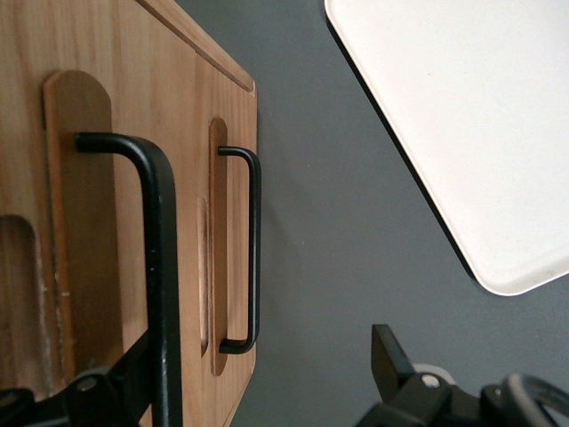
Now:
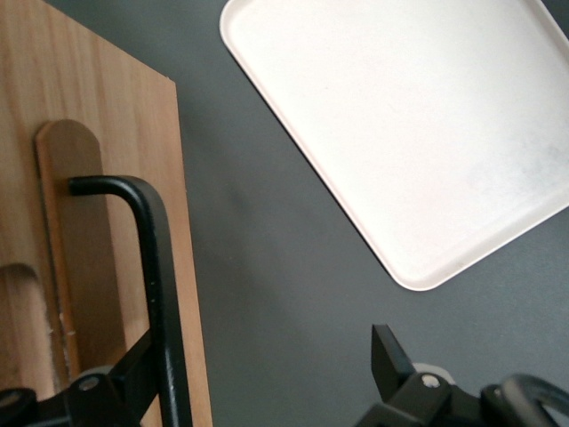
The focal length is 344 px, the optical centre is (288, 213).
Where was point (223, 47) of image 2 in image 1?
[323, 20]
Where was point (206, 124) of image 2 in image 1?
[294, 100]
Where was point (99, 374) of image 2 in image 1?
on the gripper
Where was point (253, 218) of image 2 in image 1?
[333, 203]
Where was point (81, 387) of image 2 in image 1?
on the gripper
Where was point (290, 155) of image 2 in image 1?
[380, 141]
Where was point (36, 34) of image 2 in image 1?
out of view
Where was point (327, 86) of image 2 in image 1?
[430, 71]
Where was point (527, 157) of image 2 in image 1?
out of view
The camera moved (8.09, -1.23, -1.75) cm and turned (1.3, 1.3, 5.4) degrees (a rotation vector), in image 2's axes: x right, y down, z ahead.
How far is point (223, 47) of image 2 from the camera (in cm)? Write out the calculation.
In image 1: (323, 20)
Lens distortion: small
Corrected for the turn = (323, 20) rotated by (-1.3, -1.3, -5.4) degrees = (297, 28)
Disparity in x = 297 − 223 = 74 px
Pixels from centre = 297 − 288 = 9 px
Depth = (focal length × move right − pixels from centre × move ahead) / disparity = (344 × 8.09 − 9 × (-1.75)) / 74 = (2782.96 − (-15.75)) / 74 = 2798.71 / 74 = 37.8 cm
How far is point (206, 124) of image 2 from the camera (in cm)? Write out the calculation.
In image 1: (294, 100)
Lens distortion: small
Corrected for the turn = (294, 100) rotated by (-1.3, -1.3, -5.4) degrees = (276, 109)
Disparity in x = 276 − 206 = 70 px
Pixels from centre = 276 − 288 = -12 px
Depth = (focal length × move right − pixels from centre × move ahead) / disparity = (344 × 8.09 − (-12) × (-1.75)) / 70 = (2782.96 − 21) / 70 = 2761.96 / 70 = 39.5 cm
